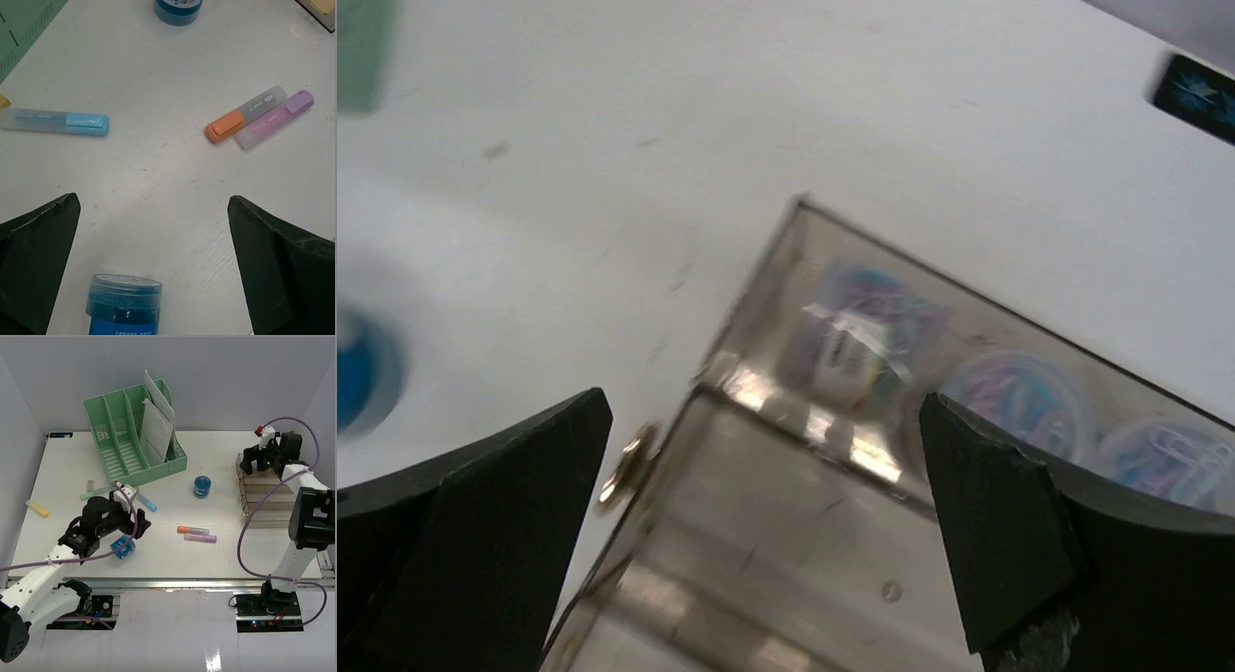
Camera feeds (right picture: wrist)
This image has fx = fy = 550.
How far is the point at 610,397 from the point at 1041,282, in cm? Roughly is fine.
about 22 centimetres
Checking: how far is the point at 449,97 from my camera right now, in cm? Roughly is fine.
about 28 centimetres
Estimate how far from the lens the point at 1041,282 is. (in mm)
about 271 millimetres
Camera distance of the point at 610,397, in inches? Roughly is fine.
about 10 inches
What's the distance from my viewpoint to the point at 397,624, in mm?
about 70 millimetres
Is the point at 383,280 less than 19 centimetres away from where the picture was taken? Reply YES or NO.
NO
